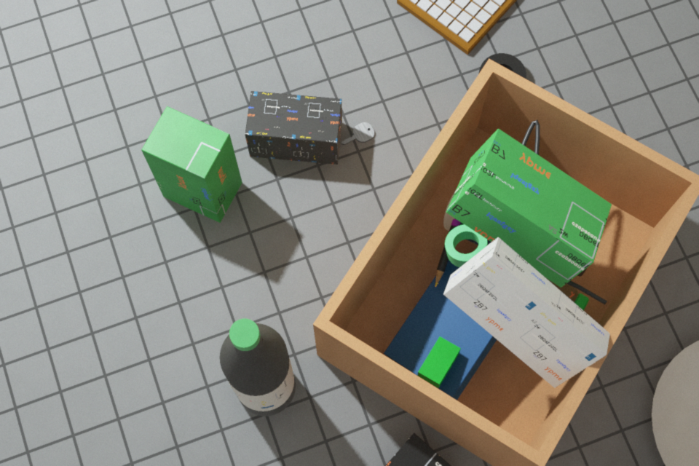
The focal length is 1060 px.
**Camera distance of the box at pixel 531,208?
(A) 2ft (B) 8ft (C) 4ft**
(C)

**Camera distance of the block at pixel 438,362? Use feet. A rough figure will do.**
4ft

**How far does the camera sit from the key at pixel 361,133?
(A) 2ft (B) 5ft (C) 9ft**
(B)

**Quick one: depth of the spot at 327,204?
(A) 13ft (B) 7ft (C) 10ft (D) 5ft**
(D)

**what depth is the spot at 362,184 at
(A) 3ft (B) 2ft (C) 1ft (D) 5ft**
(D)

